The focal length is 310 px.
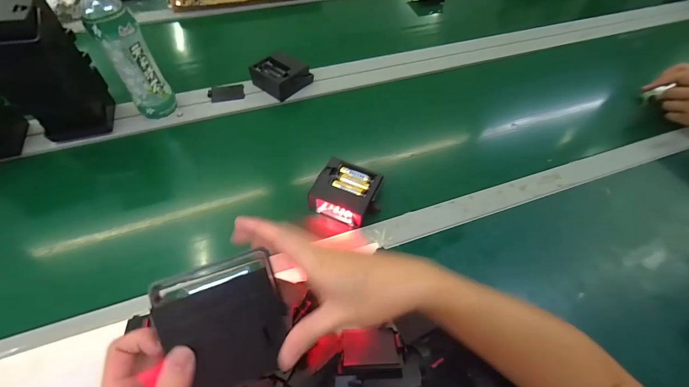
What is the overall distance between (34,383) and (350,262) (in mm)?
380

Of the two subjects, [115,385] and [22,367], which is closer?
[115,385]

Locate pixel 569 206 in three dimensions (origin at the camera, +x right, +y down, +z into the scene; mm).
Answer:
(368, 21, 506)

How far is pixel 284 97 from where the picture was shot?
0.599 metres

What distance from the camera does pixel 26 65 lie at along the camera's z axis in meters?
0.428

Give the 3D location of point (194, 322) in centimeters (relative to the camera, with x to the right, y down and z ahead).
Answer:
(-11.1, 9.5, 22.9)

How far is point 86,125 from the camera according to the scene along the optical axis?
513mm

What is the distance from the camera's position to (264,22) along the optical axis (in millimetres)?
979

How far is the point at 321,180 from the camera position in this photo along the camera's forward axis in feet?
1.504

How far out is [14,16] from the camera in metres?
0.372

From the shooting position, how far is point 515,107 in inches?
60.79

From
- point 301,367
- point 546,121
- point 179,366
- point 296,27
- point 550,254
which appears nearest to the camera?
point 179,366

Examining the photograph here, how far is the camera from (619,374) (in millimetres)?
280

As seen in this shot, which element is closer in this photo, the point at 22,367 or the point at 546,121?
the point at 22,367

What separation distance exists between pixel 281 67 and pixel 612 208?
62.9cm

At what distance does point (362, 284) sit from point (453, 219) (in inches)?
10.77

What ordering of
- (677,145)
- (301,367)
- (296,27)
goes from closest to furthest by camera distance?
1. (301,367)
2. (677,145)
3. (296,27)

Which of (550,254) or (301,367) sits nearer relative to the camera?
(301,367)

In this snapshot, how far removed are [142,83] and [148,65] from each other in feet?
0.102

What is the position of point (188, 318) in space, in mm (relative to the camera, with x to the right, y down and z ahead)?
(-114, 91, 227)

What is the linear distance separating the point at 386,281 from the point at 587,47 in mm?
1369

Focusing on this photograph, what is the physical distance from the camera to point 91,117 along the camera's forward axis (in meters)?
0.507

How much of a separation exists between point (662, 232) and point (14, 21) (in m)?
0.942
